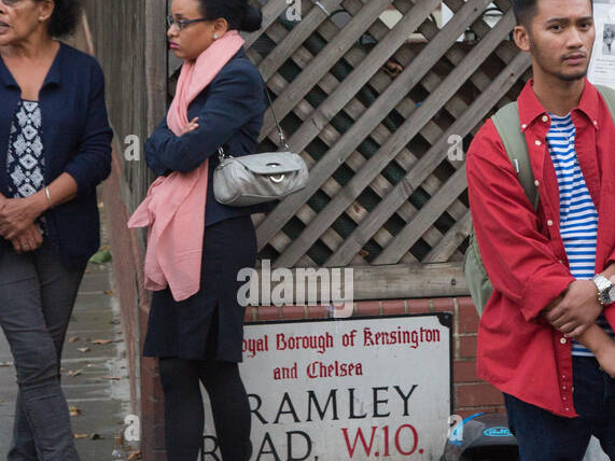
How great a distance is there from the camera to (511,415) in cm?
443

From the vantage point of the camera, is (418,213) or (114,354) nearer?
(418,213)

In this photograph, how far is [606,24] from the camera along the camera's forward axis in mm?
6201

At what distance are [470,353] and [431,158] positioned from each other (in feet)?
2.51

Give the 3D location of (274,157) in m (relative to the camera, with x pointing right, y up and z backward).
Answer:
(-0.12, 0.25, -5.91)

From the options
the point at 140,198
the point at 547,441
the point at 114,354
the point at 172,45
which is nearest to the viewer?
the point at 547,441

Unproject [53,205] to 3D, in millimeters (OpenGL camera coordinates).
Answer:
(-919, 91, -6164)

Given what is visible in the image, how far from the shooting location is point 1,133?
6187mm

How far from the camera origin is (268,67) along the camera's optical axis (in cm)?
633

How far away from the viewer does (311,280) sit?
6.41 meters

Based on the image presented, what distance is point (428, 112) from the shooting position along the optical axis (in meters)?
6.46

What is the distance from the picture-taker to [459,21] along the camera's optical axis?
6.45 meters

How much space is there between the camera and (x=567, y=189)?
14.2ft

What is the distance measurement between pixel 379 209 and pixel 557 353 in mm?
2267

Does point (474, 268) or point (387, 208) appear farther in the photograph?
point (387, 208)

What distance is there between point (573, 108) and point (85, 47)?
10.1 metres

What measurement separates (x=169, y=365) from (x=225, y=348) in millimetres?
215

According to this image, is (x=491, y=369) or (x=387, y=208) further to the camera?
(x=387, y=208)

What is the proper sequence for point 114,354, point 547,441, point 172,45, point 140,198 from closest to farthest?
1. point 547,441
2. point 172,45
3. point 140,198
4. point 114,354

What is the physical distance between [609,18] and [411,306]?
129 cm

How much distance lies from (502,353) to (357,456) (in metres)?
2.26

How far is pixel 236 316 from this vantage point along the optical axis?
5.98 m

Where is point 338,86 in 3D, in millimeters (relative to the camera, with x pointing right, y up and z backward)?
(117, 537, -6427)
